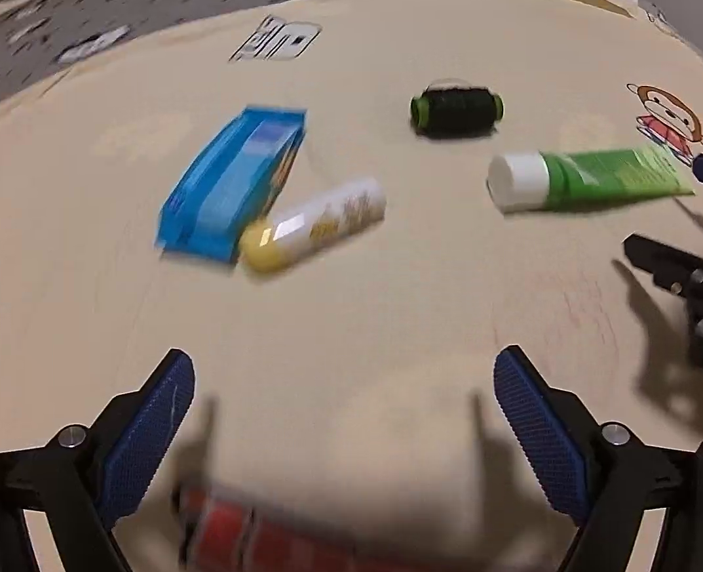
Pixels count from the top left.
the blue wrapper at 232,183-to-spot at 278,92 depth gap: 7 centimetres.
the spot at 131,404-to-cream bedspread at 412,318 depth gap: 7 centimetres.
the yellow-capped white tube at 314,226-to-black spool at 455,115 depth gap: 4 centimetres.
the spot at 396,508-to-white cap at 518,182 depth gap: 5 centimetres.
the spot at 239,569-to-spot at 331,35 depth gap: 18 centimetres.
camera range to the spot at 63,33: 36 centimetres.
